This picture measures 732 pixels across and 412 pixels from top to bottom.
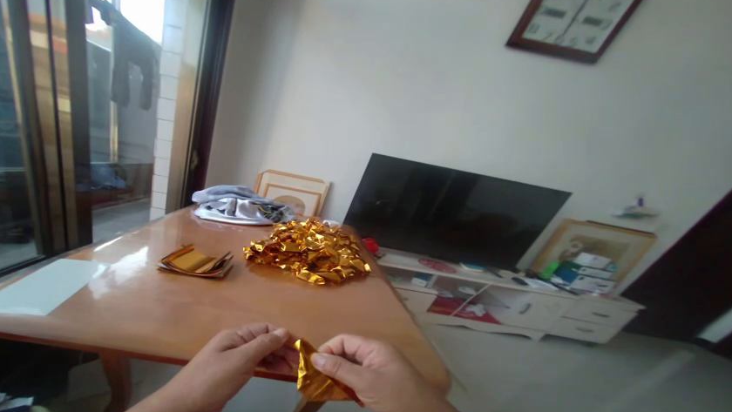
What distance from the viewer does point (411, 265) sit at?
6.142 feet

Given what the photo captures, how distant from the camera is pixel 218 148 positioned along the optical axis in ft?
5.742

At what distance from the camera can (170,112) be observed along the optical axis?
1.412 metres

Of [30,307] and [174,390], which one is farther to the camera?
[30,307]

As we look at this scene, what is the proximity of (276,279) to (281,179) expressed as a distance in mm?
1382

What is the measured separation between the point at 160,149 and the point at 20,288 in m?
1.429

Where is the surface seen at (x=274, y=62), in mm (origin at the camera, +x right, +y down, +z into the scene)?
(-540, -1088, 1713)

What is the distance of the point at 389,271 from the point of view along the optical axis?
188.8cm

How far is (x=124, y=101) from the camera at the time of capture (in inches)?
79.63

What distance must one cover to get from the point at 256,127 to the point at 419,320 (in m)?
1.949

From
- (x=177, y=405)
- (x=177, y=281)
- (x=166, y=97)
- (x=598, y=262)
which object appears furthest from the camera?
(x=598, y=262)

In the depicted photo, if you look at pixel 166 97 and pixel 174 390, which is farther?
pixel 166 97

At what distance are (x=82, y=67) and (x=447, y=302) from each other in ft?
7.599

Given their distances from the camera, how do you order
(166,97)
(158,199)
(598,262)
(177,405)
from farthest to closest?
(598,262) → (158,199) → (166,97) → (177,405)

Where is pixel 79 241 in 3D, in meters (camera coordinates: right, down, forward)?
(-0.940, 0.138, 0.716)

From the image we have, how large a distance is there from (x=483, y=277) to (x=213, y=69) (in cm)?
224.2

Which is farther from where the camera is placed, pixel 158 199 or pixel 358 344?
pixel 158 199

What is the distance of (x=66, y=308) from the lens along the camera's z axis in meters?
0.323

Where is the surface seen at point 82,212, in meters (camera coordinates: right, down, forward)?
(-0.892, 0.011, 0.705)

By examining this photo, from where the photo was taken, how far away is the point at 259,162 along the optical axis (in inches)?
74.47

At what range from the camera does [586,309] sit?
93.09 inches

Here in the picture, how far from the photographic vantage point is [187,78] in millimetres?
1348

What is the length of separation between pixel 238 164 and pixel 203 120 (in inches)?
17.58
